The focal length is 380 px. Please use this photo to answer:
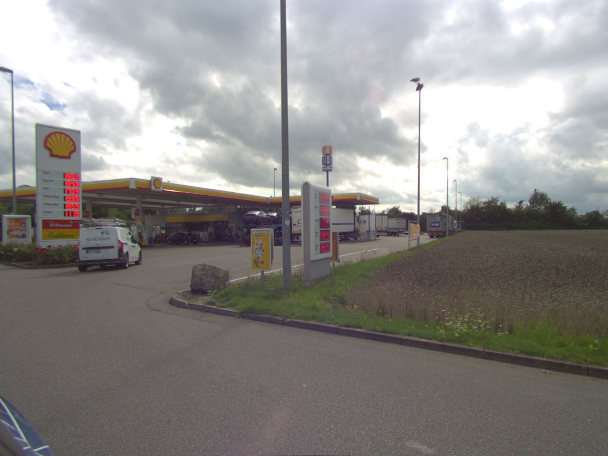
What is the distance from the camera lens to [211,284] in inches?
353

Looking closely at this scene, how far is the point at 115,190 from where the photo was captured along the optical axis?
31.5 metres

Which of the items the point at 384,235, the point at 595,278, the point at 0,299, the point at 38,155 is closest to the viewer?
the point at 595,278

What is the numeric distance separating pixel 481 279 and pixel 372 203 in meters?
42.5

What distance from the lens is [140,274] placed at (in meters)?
14.1

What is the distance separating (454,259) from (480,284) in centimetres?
405

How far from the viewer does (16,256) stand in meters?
21.7

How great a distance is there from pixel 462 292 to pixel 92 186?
33193 millimetres

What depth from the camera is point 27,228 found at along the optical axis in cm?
2490

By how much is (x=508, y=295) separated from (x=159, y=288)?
27.7 ft

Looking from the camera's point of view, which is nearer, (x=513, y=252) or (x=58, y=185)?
(x=513, y=252)

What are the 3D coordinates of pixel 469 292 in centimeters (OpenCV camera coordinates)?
(314, 118, 713)

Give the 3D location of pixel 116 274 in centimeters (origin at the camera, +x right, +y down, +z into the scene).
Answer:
(-698, 169, 1425)

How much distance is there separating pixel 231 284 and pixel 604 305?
738 cm

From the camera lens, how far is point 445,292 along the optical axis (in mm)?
7639

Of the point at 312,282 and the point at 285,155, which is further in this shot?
the point at 312,282

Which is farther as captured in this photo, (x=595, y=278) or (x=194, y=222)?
(x=194, y=222)

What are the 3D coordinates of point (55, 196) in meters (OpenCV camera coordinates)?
(-13.25, -1.63, 20.46)

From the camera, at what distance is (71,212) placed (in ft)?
68.8

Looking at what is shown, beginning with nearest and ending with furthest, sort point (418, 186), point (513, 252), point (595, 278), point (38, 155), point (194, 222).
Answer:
point (595, 278) < point (513, 252) < point (38, 155) < point (418, 186) < point (194, 222)

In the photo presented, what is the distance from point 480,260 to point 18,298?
42.2ft

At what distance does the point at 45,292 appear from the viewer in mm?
10157

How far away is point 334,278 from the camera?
1014 cm
